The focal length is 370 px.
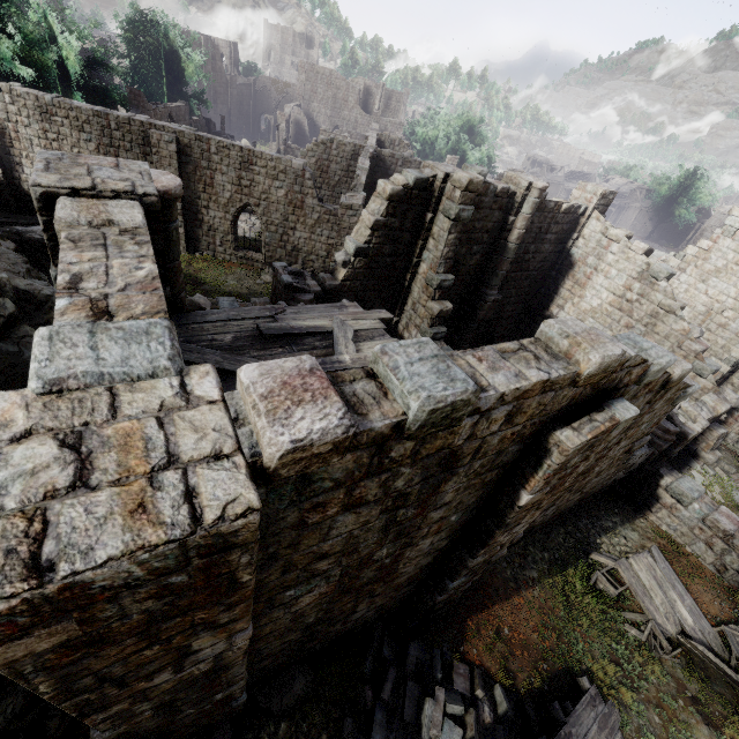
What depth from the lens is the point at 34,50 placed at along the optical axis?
80.5 ft

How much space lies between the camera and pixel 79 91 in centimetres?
3066

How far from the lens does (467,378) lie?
306cm

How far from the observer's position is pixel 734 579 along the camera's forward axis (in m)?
10.9

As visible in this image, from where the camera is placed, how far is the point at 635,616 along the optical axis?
959 centimetres

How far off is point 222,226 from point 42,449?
897 inches

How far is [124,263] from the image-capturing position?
11.5 ft

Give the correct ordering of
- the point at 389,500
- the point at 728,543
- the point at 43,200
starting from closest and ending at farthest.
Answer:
the point at 389,500
the point at 43,200
the point at 728,543

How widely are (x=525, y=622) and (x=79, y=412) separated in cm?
1056

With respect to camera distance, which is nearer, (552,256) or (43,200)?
(43,200)

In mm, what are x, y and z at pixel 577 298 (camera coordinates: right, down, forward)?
(10400, -3543, 18438)

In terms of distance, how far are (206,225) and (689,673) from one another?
87.7ft

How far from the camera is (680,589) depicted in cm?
982

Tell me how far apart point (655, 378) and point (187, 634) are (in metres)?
6.61

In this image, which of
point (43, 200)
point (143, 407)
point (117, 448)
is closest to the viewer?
point (117, 448)

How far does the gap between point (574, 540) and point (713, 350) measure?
13.8 m

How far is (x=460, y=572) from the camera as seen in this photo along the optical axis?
21.7ft

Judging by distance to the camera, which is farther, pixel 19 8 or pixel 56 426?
pixel 19 8

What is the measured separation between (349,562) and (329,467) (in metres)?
2.36

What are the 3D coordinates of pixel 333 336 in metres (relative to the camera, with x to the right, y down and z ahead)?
(-0.67, -0.61, 6.80)

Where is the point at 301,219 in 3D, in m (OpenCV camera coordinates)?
(-3.89, -8.61, 21.27)

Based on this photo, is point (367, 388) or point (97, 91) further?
point (97, 91)

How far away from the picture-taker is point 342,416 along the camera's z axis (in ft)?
8.09
